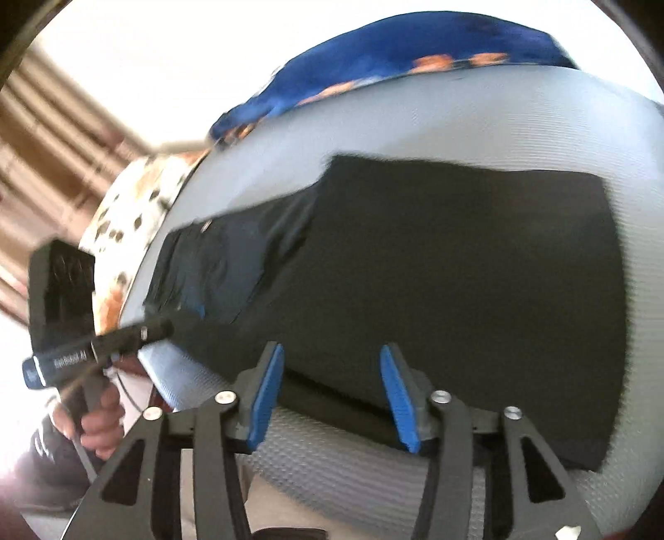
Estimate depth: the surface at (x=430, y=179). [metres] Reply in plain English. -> The camera is 0.172 meters from the surface at (x=430, y=179).
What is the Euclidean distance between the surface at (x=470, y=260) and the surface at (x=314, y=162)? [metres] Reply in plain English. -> It's about 0.269 meters.
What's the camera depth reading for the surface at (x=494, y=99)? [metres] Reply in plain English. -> Looks like 0.211 meters.
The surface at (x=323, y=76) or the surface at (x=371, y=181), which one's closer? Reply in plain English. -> The surface at (x=371, y=181) sits closer.
